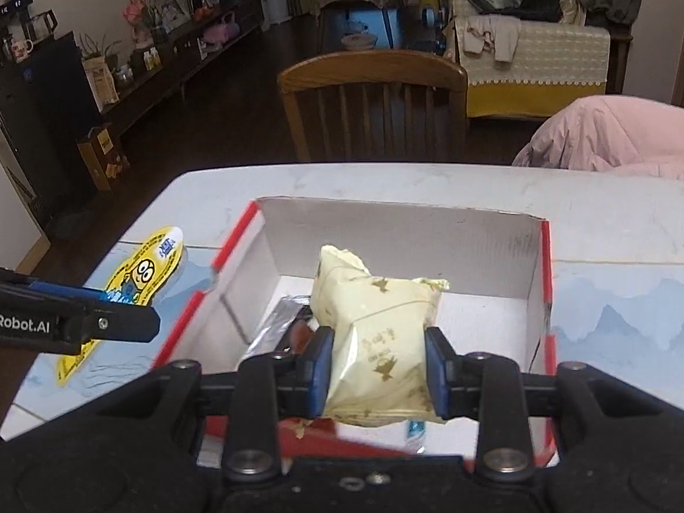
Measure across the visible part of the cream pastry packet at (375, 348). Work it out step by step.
Actual size ≈ 5.0 cm
Edges: (371, 427), (380, 277)
Apparent size = √((380 − 371)² + (427 − 277)²) = 150 px
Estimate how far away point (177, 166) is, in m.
2.19
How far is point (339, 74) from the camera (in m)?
0.97
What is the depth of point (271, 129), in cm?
236.7
